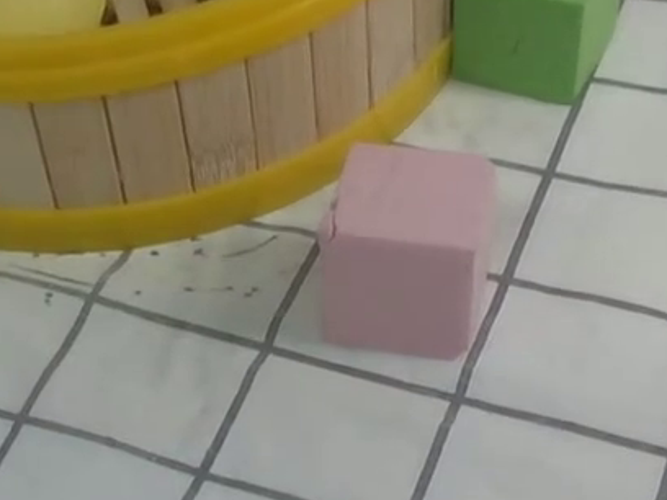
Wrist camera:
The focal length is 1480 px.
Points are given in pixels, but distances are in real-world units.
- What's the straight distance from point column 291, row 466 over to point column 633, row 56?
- 16.8 cm
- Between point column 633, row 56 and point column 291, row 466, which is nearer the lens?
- point column 291, row 466
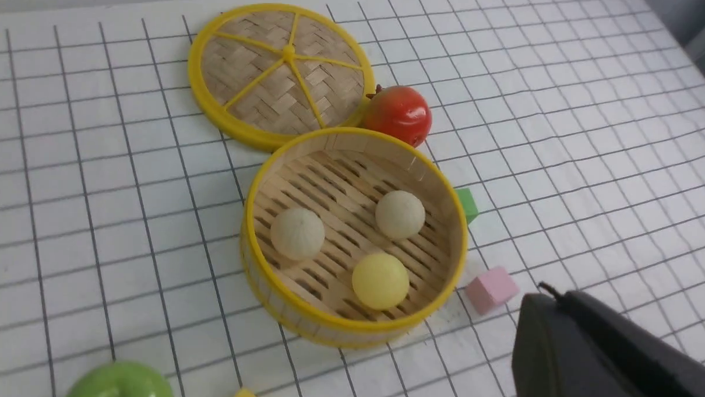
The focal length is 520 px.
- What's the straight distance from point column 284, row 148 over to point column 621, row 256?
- 42.6 cm
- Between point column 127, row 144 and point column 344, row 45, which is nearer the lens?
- point column 127, row 144
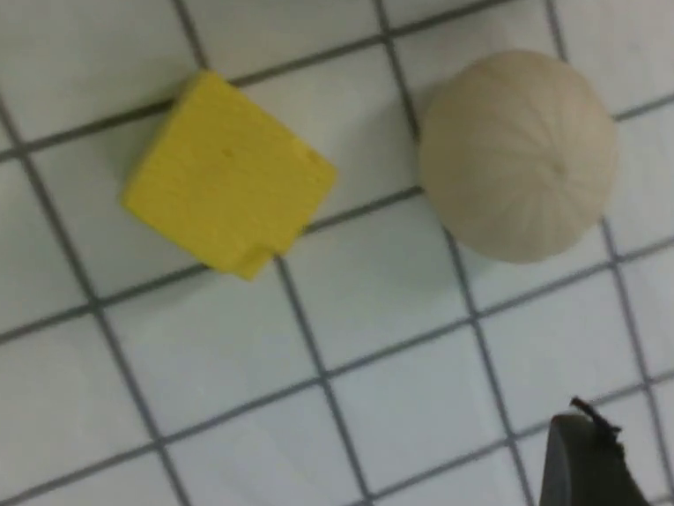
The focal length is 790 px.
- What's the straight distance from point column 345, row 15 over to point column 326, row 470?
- 12.6 cm
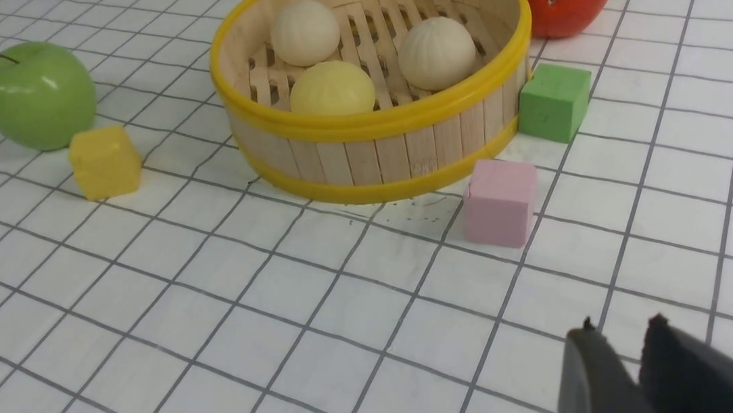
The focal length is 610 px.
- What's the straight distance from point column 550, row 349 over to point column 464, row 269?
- 6.6 cm
